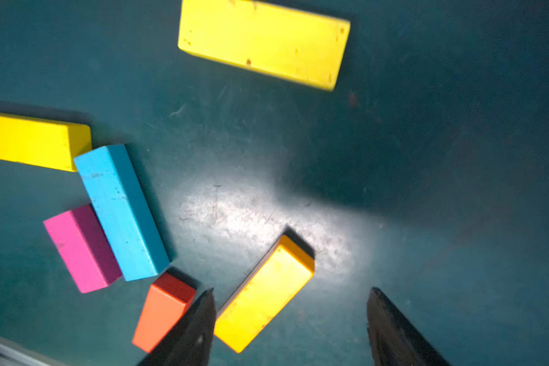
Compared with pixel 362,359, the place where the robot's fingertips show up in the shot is higher.
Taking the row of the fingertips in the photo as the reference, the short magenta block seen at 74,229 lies above it.
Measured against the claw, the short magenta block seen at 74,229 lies left.
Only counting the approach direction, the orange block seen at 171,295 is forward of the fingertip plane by 46 millimeters.
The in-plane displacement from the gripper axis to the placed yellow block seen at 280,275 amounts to 4 millimeters left and 23 millimeters down.
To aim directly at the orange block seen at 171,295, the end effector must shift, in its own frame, down.
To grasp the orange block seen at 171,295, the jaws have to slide left.
